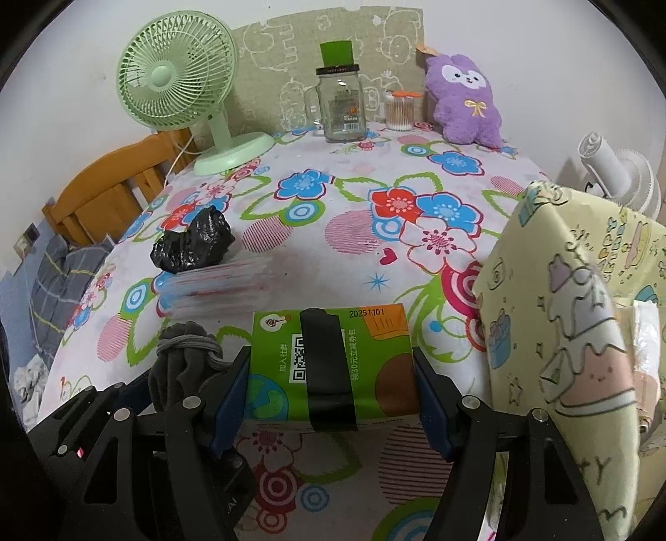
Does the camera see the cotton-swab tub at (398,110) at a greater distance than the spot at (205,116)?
yes
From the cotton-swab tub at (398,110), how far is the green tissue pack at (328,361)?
47.8cm
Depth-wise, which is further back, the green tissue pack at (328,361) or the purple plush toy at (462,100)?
the purple plush toy
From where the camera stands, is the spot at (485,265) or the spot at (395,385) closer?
the spot at (395,385)
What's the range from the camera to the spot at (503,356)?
10.5cm
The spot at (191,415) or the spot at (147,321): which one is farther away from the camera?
the spot at (147,321)
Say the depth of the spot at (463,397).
7.3cm
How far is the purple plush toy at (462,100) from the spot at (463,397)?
46.8cm
